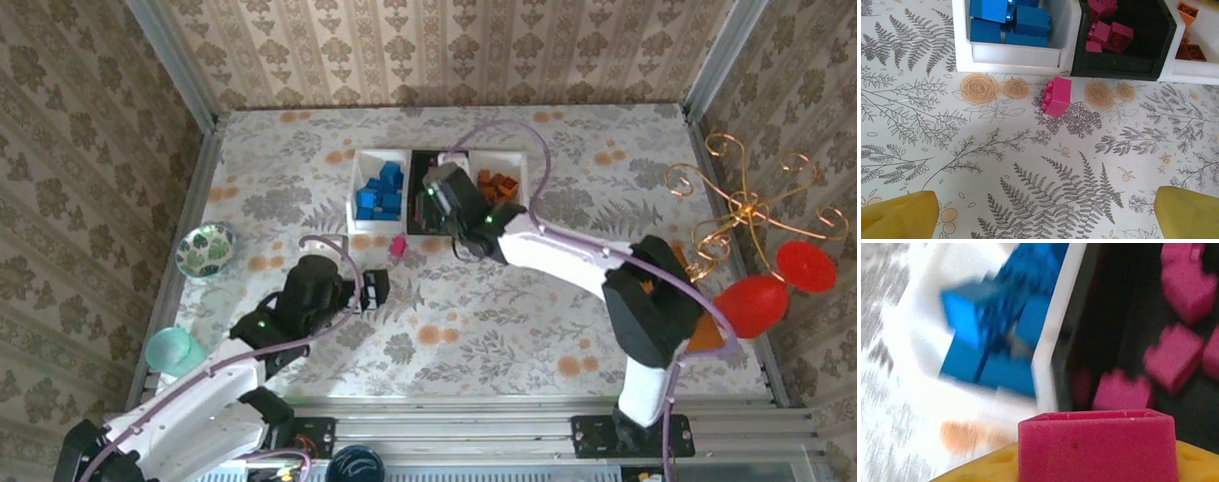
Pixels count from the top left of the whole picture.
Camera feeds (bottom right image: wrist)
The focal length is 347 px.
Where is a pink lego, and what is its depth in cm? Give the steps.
Pixel: (1097, 467)
Opposite edges: (1018, 478), (1177, 474)
Size in the image = sqrt((1177 - 1018)**2 + (478 - 474)**2) = 159 px
Actual size ~ 3.2 cm
Depth = focal length * actual size / size in the image = 347 * 3.2 / 159 = 7.0 cm
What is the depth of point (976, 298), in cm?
22.7
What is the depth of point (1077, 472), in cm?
6.5
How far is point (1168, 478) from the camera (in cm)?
6.8
